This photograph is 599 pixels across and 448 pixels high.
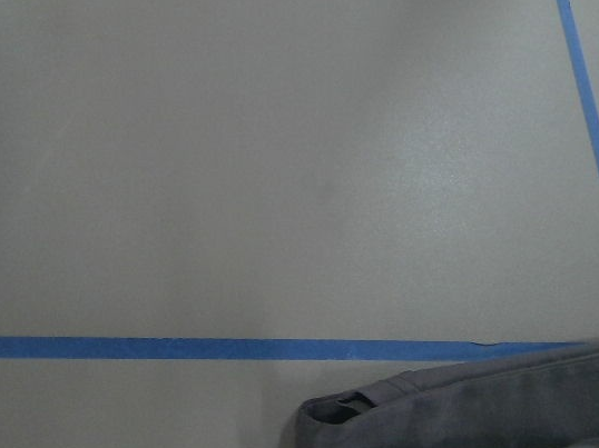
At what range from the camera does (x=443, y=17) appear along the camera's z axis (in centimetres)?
34.8

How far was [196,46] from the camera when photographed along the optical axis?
12.39 inches

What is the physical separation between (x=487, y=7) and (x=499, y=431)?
0.27 metres

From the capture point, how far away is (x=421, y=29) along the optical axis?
0.34 meters

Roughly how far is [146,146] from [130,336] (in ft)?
0.34

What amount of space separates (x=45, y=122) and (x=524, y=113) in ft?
0.94

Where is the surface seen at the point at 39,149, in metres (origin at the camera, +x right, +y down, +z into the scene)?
(-0.139, -0.040, 0.278)

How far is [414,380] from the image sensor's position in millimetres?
258

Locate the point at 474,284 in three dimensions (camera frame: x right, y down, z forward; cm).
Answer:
(9.5, 3.3, 28.2)

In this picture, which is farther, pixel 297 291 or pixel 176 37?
pixel 176 37

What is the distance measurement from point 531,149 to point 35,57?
0.30 meters

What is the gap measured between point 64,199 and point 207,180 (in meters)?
0.07

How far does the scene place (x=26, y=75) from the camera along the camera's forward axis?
0.960 feet

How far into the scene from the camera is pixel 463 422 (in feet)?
0.83

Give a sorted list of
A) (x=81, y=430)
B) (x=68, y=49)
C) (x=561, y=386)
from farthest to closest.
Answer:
1. (x=68, y=49)
2. (x=561, y=386)
3. (x=81, y=430)

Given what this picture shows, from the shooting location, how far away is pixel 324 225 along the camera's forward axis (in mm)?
283

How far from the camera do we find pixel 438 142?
312 millimetres

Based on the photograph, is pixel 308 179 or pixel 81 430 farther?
pixel 308 179

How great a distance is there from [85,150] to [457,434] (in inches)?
9.52

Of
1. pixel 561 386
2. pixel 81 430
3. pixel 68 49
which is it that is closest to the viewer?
pixel 81 430

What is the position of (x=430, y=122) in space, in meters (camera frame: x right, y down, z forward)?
(0.080, -0.062, 0.316)

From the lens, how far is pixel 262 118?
0.30 meters
